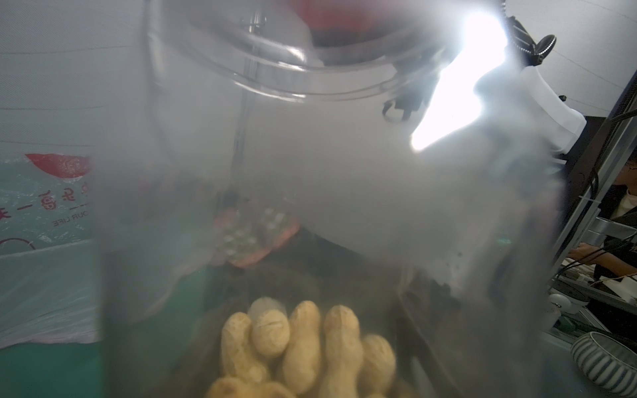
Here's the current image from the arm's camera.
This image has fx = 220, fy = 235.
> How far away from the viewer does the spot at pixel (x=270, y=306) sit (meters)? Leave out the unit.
0.126
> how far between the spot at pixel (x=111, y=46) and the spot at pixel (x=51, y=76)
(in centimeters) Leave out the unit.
11.7
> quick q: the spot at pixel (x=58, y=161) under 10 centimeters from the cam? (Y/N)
N
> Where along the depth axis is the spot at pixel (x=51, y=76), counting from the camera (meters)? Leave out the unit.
0.426
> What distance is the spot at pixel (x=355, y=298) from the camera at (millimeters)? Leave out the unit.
161
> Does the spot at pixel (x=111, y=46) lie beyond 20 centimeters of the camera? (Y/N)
Y
